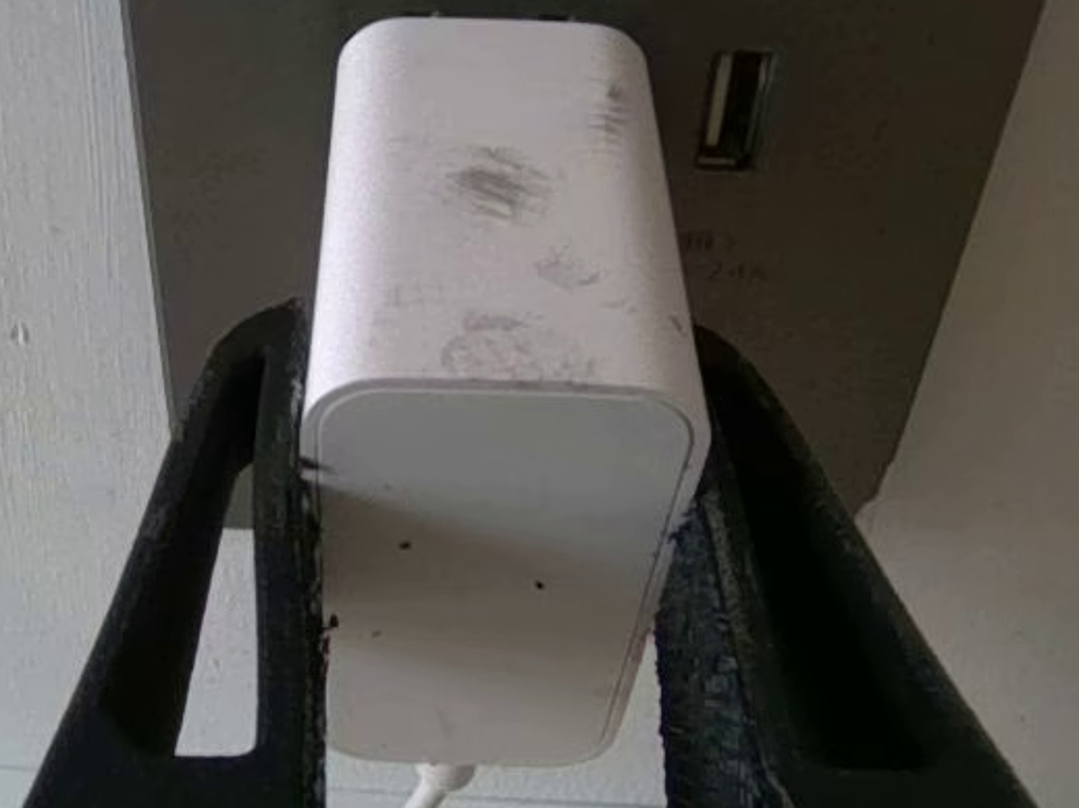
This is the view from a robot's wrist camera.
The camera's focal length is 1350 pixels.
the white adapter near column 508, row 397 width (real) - 2.9 cm
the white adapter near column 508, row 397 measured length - 7.2 cm
